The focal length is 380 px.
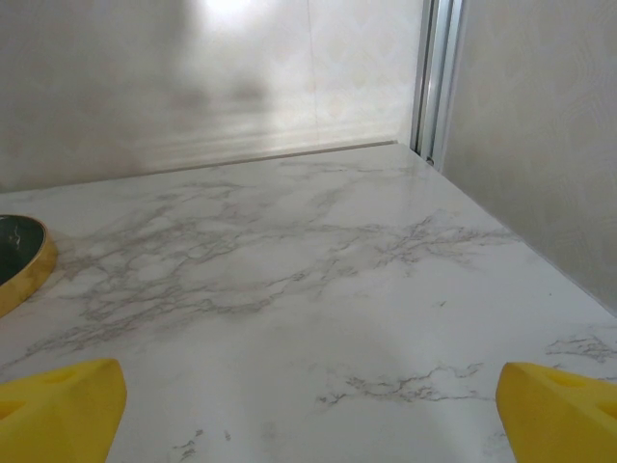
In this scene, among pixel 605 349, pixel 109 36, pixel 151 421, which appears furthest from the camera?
pixel 109 36

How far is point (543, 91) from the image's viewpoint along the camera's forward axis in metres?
0.342

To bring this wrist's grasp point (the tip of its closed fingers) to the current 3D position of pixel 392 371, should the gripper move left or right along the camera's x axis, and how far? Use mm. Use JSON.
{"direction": "right", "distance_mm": 49}

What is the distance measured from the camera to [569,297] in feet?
0.862

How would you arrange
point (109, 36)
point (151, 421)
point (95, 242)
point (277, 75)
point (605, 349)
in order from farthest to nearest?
point (277, 75) > point (109, 36) > point (95, 242) > point (605, 349) > point (151, 421)

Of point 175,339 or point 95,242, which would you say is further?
point 95,242

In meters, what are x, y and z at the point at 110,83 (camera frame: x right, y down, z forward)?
(-0.217, -0.166, 0.413)

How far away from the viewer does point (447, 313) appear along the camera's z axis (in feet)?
0.840

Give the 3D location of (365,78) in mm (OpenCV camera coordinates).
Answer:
(73, -197, 477)

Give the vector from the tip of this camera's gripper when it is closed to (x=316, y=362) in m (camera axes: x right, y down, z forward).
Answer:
(0.004, 0.040, 0.134)

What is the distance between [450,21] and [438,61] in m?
0.044

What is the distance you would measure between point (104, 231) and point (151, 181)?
105mm

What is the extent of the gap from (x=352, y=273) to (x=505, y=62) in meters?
0.278

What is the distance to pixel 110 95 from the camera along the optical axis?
419 mm

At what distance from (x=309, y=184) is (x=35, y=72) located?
0.310 metres

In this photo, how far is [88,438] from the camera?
80 mm

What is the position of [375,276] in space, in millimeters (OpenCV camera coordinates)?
(51, 32, 290)

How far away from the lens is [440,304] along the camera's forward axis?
0.263m

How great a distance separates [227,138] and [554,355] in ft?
1.325

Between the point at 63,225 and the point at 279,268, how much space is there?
0.759 ft

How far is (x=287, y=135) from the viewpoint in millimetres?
493

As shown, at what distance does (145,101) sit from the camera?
0.431 metres

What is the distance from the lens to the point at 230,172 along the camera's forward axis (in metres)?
0.458

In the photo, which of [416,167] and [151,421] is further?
[416,167]

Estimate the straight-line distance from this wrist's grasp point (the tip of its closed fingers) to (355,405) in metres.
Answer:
0.126

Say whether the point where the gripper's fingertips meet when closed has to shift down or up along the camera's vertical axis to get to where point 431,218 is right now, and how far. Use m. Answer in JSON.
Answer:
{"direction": "up", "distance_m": 0.051}

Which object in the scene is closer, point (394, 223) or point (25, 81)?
point (394, 223)
